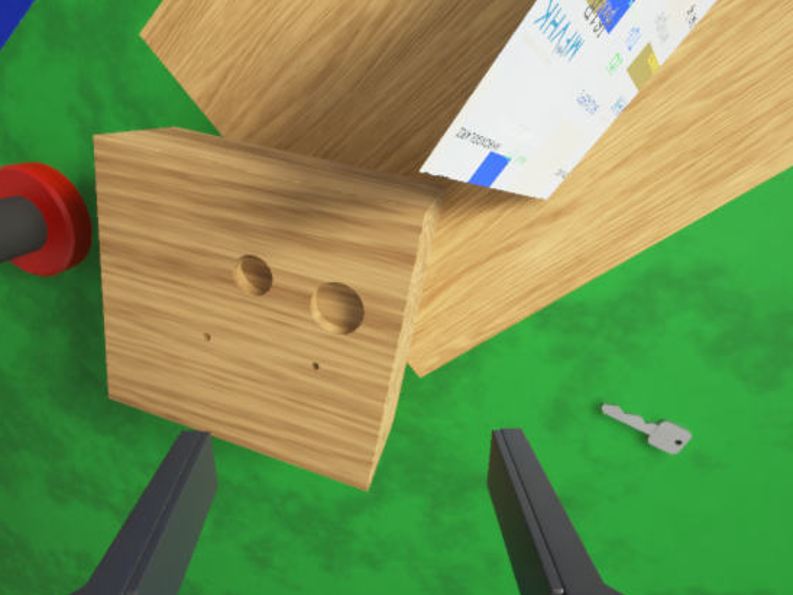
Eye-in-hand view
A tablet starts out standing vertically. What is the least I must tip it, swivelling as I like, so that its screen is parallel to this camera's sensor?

about 63°

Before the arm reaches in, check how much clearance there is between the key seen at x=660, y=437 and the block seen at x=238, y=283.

about 13 cm

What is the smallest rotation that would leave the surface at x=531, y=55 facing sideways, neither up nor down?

about 25°

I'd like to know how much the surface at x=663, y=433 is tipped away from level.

about 1°

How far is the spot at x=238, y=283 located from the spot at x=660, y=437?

about 28 cm

